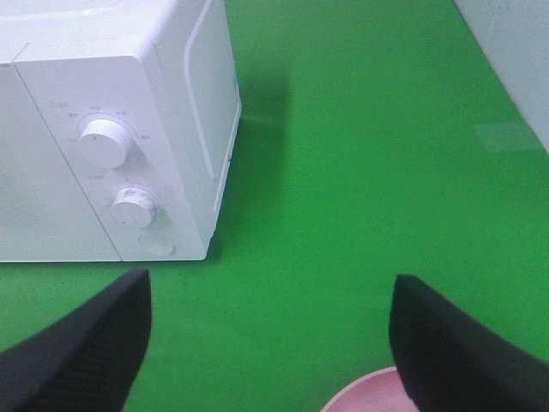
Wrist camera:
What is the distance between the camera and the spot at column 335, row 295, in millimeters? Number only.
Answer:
420
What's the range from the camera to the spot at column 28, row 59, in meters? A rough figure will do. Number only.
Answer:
0.29
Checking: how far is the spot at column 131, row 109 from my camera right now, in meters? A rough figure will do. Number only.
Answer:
0.31
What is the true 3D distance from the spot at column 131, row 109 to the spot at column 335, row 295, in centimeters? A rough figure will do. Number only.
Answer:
25
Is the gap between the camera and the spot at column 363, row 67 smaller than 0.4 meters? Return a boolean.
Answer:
False
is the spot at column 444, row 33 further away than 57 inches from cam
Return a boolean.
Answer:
False
